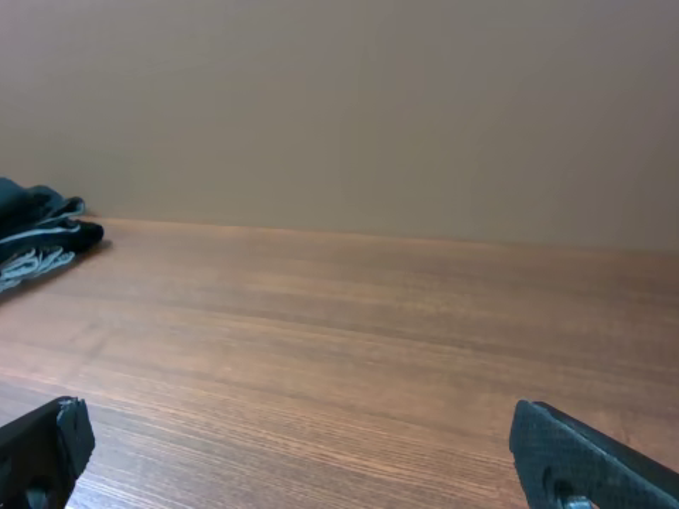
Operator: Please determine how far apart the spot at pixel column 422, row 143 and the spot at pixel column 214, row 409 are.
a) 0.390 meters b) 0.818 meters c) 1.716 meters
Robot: a
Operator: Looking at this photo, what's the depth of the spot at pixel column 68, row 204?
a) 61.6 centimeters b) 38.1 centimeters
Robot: a
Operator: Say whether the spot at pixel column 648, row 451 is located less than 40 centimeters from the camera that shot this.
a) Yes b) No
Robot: a
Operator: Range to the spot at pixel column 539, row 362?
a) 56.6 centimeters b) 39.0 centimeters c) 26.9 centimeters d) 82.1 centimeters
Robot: b
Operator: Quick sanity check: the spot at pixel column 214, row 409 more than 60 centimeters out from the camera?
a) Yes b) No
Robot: b
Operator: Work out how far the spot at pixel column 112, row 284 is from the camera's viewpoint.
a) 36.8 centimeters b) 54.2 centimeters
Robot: b
